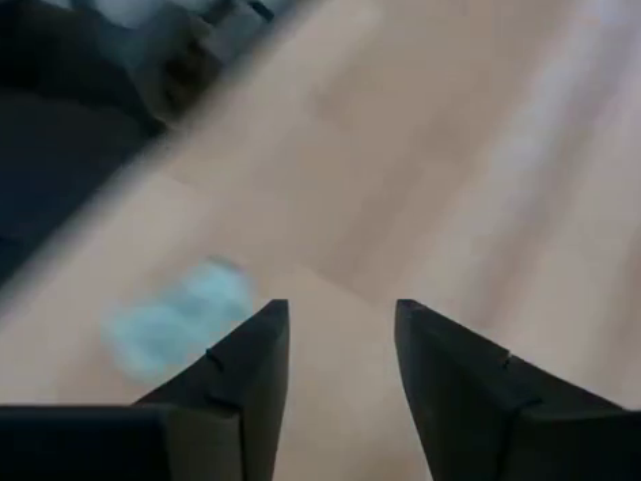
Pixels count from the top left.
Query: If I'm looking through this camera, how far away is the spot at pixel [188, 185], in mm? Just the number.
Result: 212
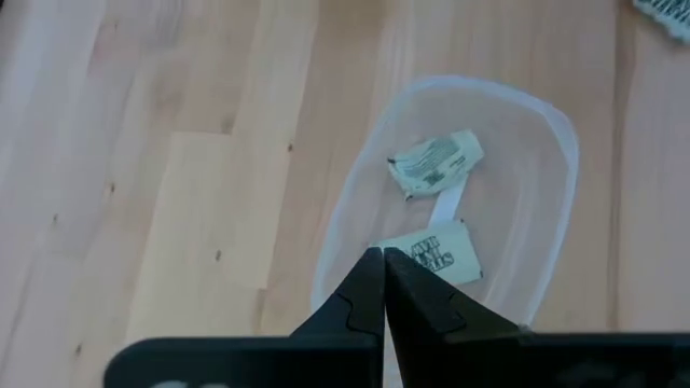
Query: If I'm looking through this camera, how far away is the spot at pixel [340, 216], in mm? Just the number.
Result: 214
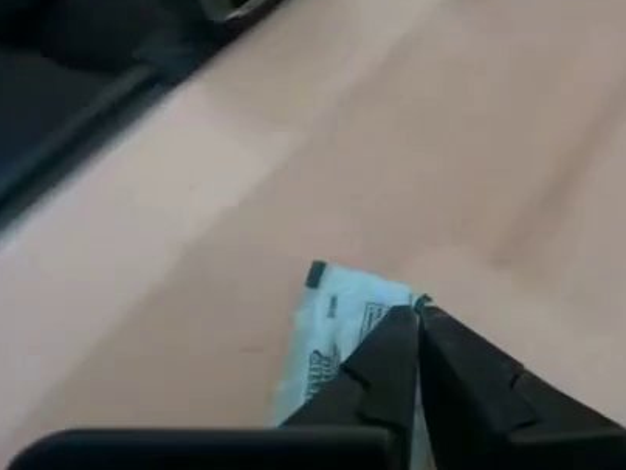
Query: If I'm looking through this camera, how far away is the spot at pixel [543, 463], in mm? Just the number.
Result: 46
